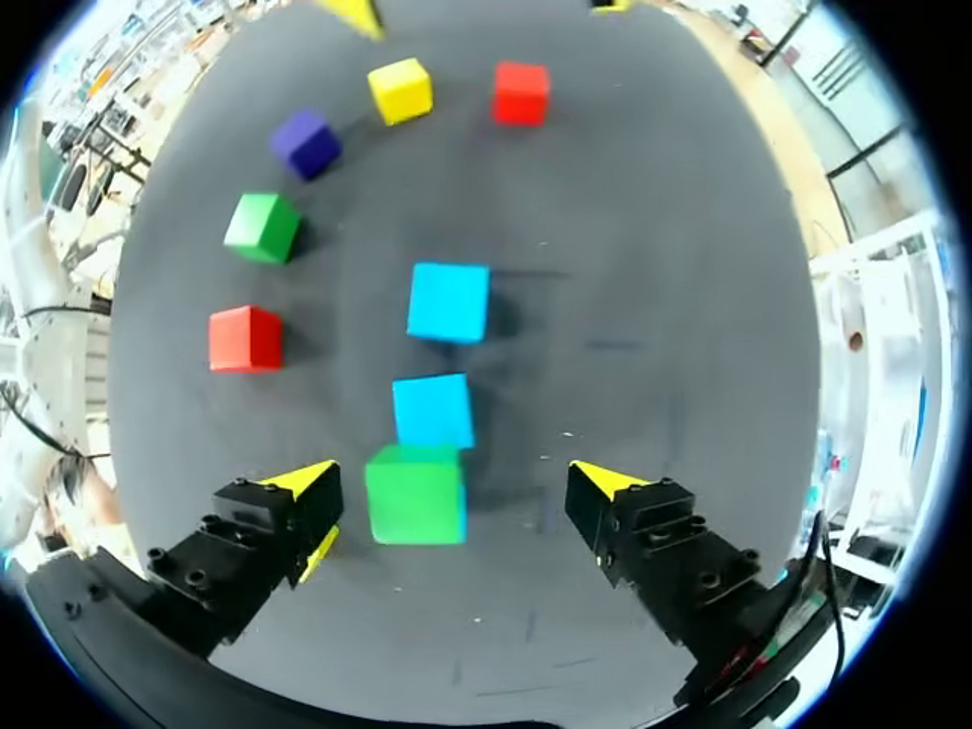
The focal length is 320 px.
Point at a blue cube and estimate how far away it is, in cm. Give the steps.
Pixel: (450, 292)
Edge pixels: (410, 300), (486, 305)
Apparent size = √((486 - 410)² + (305 - 300)²) = 76 px
Physical size ≈ 3.1 cm
Depth = focal length × physical size / apparent size = 320 × 3.1 / 76 = 13.1 cm
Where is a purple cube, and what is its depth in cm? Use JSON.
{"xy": [306, 143], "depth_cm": 13.6}
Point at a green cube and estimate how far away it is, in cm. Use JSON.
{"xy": [413, 482], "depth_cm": 9.4}
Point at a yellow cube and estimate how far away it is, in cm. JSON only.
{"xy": [400, 84], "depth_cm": 13.5}
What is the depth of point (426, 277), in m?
0.129
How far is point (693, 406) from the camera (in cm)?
15.4
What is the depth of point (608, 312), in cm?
15.8
